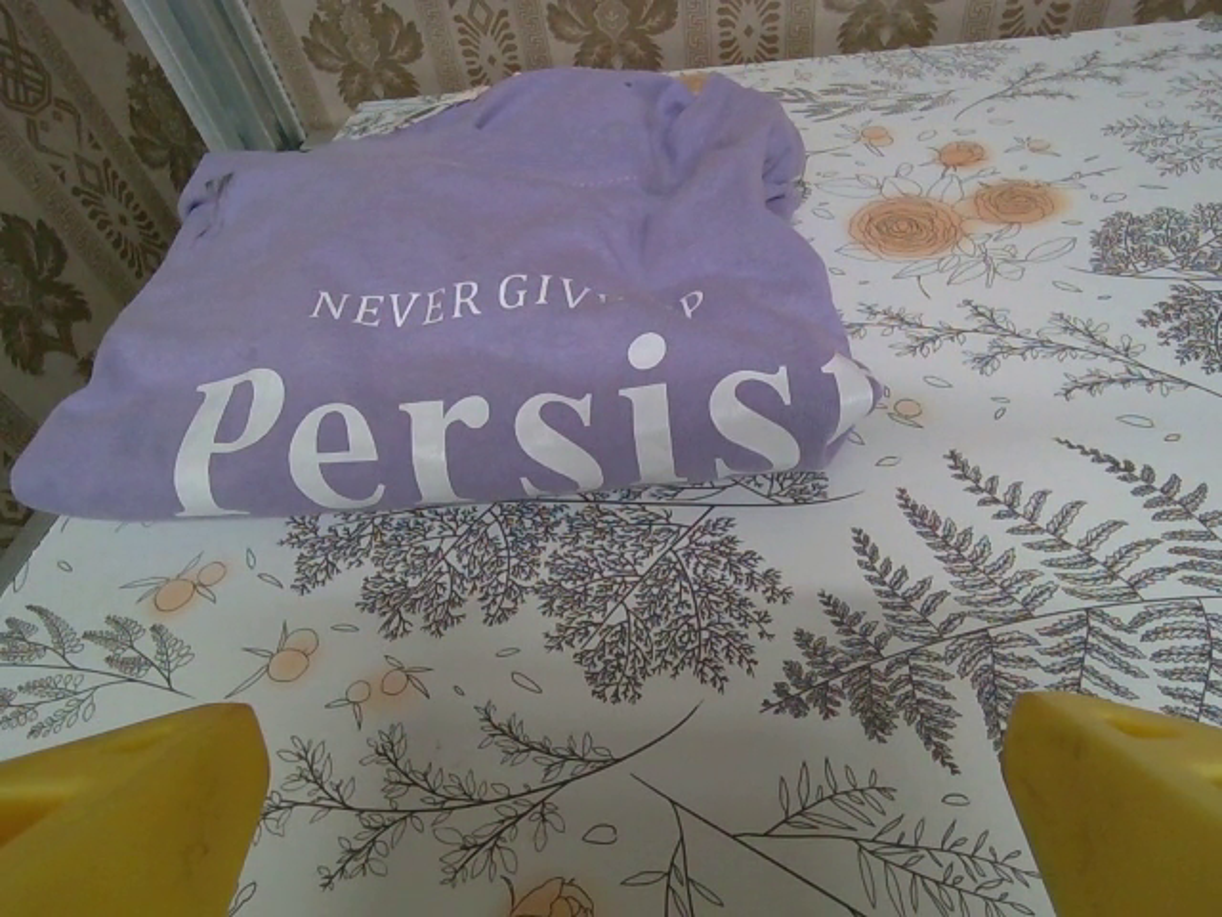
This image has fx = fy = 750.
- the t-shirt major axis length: 225 mm
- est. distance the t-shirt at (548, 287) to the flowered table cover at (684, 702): 115 mm
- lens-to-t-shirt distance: 207 mm
